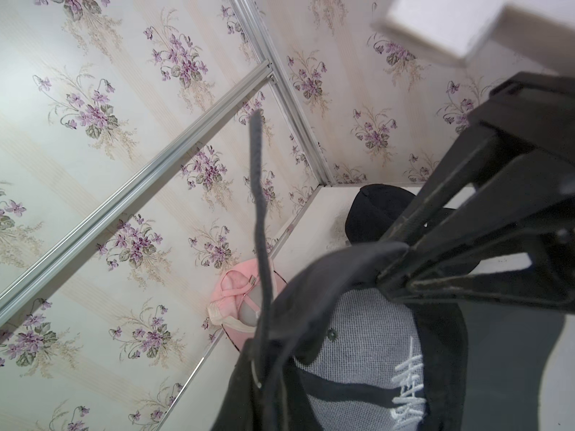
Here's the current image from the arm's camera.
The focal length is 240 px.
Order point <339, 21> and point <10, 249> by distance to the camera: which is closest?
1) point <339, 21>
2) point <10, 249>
2)
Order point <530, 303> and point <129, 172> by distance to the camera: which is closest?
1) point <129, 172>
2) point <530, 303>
2)
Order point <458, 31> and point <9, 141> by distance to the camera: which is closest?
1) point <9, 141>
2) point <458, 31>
2)
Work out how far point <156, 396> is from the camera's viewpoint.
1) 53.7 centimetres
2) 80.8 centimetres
1)
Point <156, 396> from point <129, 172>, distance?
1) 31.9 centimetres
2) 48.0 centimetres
2)
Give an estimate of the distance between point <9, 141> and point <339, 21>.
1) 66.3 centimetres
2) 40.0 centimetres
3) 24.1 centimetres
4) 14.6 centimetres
1)
